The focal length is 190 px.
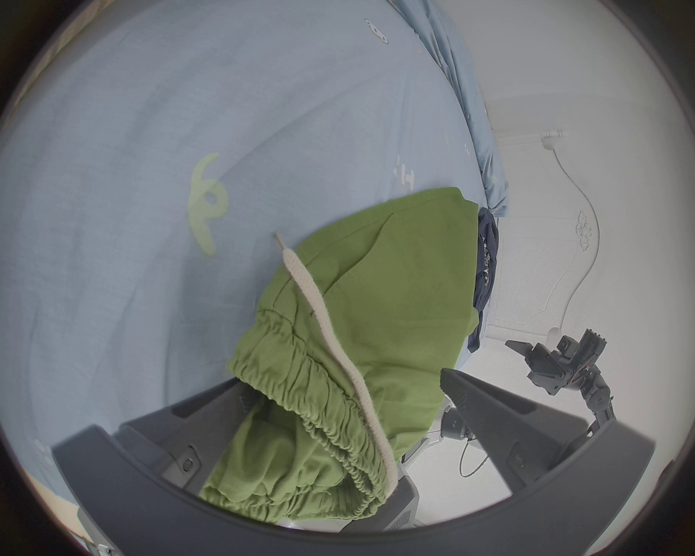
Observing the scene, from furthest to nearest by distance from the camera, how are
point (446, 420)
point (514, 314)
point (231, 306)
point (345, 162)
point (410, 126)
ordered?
point (514, 314) > point (446, 420) > point (410, 126) > point (345, 162) > point (231, 306)

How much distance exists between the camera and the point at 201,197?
0.082m

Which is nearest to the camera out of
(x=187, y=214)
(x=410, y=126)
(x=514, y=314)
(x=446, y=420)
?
(x=187, y=214)

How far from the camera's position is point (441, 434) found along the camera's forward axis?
0.360 meters

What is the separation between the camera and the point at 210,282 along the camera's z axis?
96 mm

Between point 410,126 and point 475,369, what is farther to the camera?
point 475,369

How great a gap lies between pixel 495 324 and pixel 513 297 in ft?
0.626

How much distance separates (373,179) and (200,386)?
221mm

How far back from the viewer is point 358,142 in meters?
0.155

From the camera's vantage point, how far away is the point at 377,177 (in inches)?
7.03

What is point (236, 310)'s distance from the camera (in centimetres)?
10.8

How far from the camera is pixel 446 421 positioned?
1.192 ft

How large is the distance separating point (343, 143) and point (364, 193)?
0.049m

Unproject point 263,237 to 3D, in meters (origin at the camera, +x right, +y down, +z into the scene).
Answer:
(-0.055, -0.026, 0.115)

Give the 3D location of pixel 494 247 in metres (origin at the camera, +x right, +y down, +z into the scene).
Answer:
(0.462, -0.096, 0.494)

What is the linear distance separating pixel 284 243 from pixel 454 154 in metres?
0.456

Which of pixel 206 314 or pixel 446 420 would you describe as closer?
pixel 206 314

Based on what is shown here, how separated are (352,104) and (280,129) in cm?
9.6

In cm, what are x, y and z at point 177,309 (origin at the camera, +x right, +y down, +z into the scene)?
(-9.5, 1.8, 8.1)

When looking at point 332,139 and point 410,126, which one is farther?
point 410,126

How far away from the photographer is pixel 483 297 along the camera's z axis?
1.744ft

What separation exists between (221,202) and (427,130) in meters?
0.348

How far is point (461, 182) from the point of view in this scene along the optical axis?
1.289 feet
